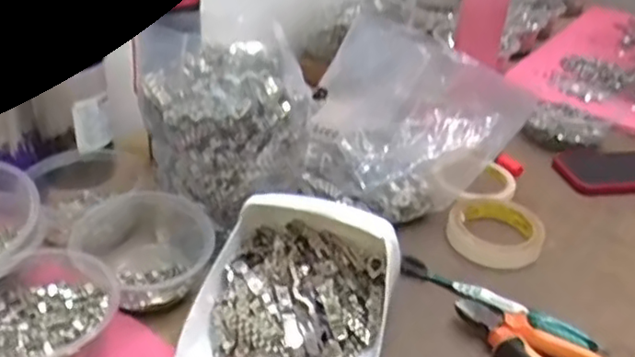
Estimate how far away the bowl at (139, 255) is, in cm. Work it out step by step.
Opposite edges: (67, 247), (215, 247)
Real size ≈ 13.1 cm
Size in pixels = 215 - 67 = 148 px
Focal length ≈ 650 px
Depth = focal length × real size / size in pixels = 650 × 13.1 / 148 = 57.5 cm
